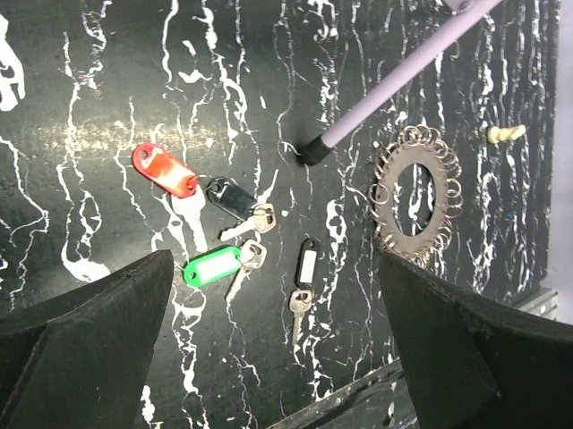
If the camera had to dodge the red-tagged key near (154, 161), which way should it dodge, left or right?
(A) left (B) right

B

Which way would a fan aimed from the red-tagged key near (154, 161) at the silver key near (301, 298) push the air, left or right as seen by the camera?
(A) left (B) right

B

